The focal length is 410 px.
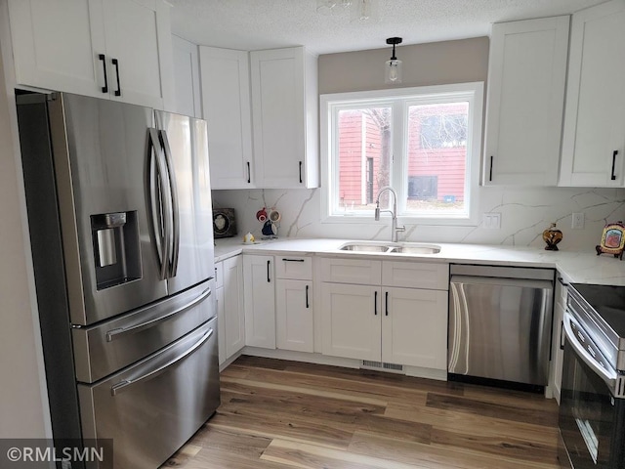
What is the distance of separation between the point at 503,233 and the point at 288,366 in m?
1.93

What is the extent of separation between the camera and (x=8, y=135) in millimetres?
1558

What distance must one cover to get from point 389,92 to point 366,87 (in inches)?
7.6

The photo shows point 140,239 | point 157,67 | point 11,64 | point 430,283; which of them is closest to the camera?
point 11,64

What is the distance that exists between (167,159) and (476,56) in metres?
2.39

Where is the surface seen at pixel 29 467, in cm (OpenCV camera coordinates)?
(-116, 96, 171)

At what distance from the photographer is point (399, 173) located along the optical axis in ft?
11.1

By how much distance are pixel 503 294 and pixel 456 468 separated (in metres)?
1.08

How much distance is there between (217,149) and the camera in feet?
10.5

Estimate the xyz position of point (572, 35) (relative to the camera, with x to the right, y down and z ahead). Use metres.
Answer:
(1.60, -1.22, 2.55)

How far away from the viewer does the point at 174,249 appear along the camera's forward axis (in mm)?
2027

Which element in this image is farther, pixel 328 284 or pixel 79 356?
pixel 328 284

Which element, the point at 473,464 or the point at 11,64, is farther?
the point at 473,464

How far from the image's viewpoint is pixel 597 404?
60.4 inches

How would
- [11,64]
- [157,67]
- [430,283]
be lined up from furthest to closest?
1. [430,283]
2. [157,67]
3. [11,64]

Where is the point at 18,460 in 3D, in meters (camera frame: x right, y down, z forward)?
(-1.19, 0.91, 1.67)

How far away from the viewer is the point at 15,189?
1588 mm

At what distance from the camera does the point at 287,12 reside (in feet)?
8.07

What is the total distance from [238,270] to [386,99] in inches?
70.5

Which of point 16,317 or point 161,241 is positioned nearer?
point 16,317

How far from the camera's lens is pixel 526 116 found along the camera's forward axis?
2738mm

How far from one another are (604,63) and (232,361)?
10.4 feet

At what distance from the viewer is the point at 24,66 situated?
5.12 feet
